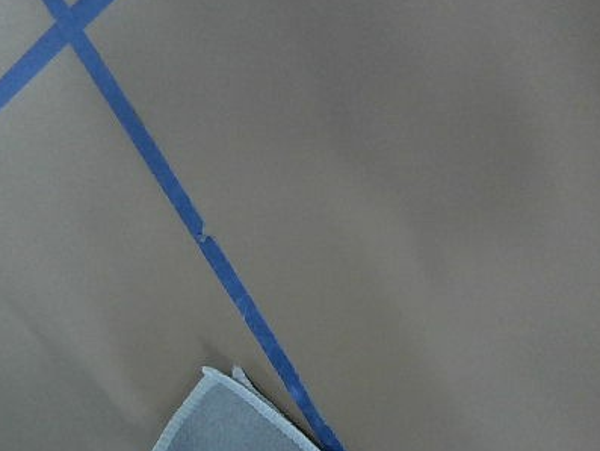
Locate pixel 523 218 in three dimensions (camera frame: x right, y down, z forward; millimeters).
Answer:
(76, -2, 241)

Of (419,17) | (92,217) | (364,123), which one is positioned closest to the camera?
(419,17)

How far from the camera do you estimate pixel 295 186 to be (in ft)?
0.90

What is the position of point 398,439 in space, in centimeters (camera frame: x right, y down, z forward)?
(4.1, 9.0, 29.6)

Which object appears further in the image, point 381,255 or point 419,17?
point 381,255

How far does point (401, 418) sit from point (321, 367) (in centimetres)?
3.9

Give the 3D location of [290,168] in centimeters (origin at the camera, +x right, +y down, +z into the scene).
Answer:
(-0.4, -2.2, 27.0)

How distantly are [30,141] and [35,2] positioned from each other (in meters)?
0.07

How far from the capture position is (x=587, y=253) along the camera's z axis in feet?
0.78

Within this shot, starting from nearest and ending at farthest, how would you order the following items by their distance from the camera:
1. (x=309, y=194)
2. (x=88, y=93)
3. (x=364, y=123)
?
(x=364, y=123), (x=309, y=194), (x=88, y=93)

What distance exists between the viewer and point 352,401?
0.30 metres

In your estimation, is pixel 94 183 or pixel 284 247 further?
pixel 94 183

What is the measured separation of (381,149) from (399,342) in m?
0.08

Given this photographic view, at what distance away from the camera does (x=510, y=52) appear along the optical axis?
0.22 metres

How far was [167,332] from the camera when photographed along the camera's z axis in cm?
33.2

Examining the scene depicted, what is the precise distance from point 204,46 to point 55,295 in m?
0.17

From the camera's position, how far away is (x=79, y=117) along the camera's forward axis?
0.30 m

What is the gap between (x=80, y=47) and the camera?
0.954 ft

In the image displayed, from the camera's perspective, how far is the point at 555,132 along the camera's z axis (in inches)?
8.90

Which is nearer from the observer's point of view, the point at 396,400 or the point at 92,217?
the point at 396,400

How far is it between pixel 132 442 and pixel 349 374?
0.15m

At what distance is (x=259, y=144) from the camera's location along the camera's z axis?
0.27 meters

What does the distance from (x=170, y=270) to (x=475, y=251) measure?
138 millimetres
